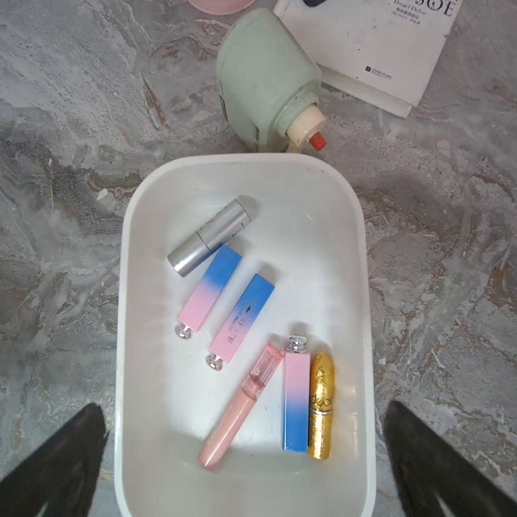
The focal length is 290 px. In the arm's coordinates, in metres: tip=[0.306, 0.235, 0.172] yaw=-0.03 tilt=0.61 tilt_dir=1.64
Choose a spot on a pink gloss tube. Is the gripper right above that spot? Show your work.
Pink gloss tube: pixel (246, 395)
Where the gripper would land: (262, 345)
Gap right in the image ≈ -0.013 m
Gap up in the image ≈ -0.035 m
Image right, in the arm's axes = (cos(yaw), sin(yaw)) = (cos(-0.03), sin(-0.03)) = (1.000, -0.030)
Image up, in the arm's axes = (-sin(yaw), cos(yaw)) = (0.030, 1.000)
Move = gap right * image right + gap up * image up = -0.013 * (1.000, -0.030) + (-0.035) * (0.030, 1.000) = (-0.014, -0.035) m
New position = tip + move = (0.306, 0.235) + (-0.014, -0.035) = (0.292, 0.200) m
Length of the move = sqrt((-0.014)^2 + (-0.035)^2) = 0.038 m
Lined up (within 0.02 m)? 0.038 >= 0.02, so no
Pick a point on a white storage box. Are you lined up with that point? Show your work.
White storage box: pixel (301, 241)
Where the gripper would land: (262, 345)
Gap right in the image ≈ 0.035 m
Gap up in the image ≈ 0.085 m
Image right, in the arm's axes = (cos(yaw), sin(yaw)) = (cos(-0.03), sin(-0.03)) = (1.000, -0.030)
Image up, in the arm's axes = (-sin(yaw), cos(yaw)) = (0.030, 1.000)
Move = gap right * image right + gap up * image up = 0.035 * (1.000, -0.030) + 0.085 * (0.030, 1.000) = (0.038, 0.084) m
New position = tip + move = (0.306, 0.235) + (0.038, 0.084) = (0.344, 0.319) m
Length of the move = sqrt(0.038^2 + 0.084^2) = 0.092 m
Lined up (within 0.02 m)? 0.092 >= 0.02, so no
